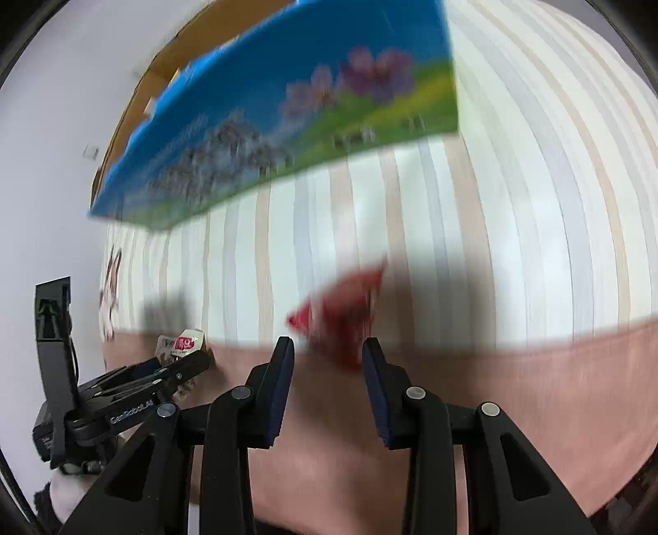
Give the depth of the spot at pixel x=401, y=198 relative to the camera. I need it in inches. Approx. 4.9 in.
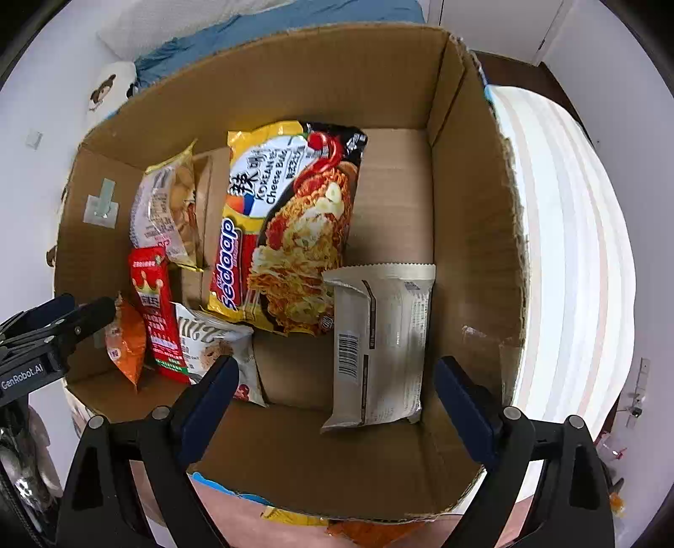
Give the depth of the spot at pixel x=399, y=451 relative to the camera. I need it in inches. Approx. 4.8 in.
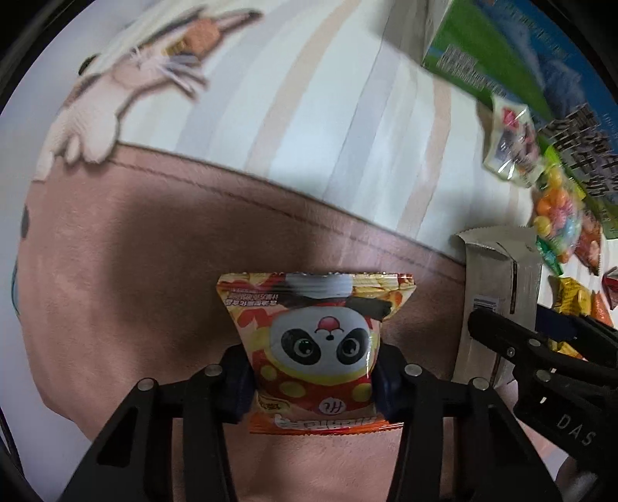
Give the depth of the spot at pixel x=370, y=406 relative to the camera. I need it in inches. Approx. 2.9 in.
